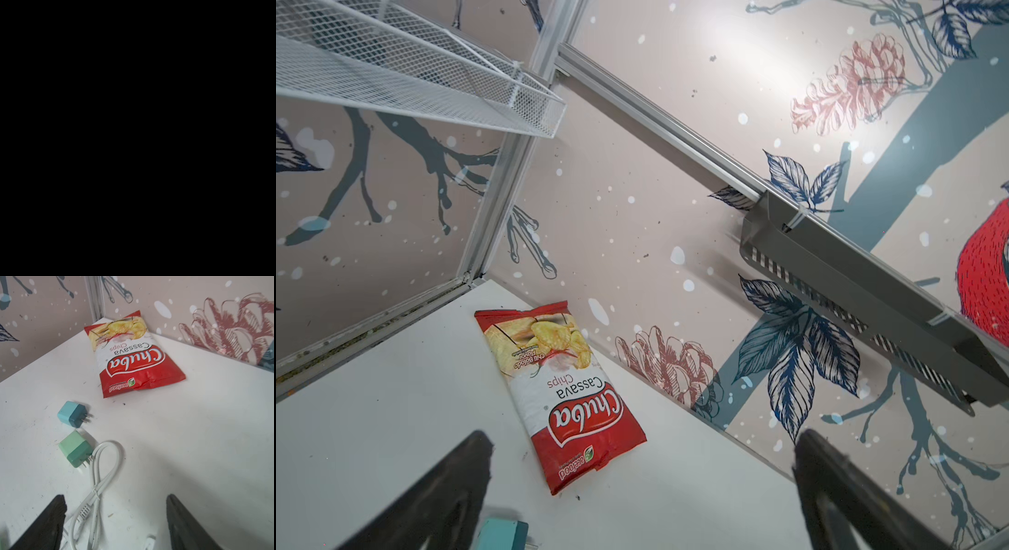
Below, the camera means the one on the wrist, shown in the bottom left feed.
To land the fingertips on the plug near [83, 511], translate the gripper 4.2 cm to the left, 12.7 cm down and 7.6 cm forward.
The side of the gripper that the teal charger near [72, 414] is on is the left.
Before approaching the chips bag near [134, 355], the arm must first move 4.7 cm to the right and 3.6 cm up.
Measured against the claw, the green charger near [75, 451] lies left.
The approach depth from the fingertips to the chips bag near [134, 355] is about 31.2 cm.
